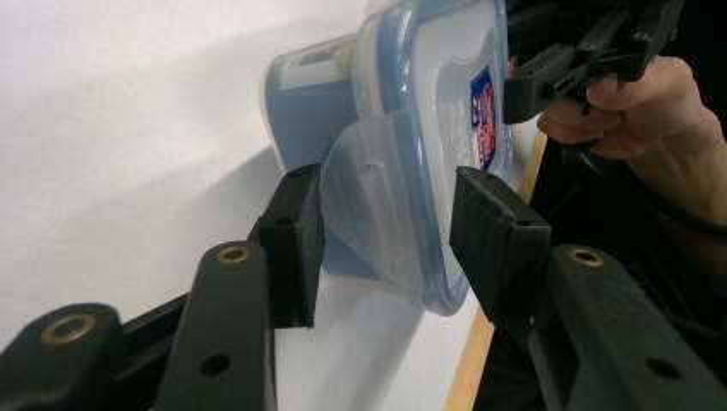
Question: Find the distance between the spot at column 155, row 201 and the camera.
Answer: 4.5 inches

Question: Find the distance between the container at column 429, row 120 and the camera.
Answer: 4.1 inches

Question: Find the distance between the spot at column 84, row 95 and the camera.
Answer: 4.5 inches

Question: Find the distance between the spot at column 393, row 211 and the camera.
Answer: 4.0 inches

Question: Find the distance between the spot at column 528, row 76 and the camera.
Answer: 6.4 inches

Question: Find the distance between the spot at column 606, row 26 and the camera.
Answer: 7.1 inches

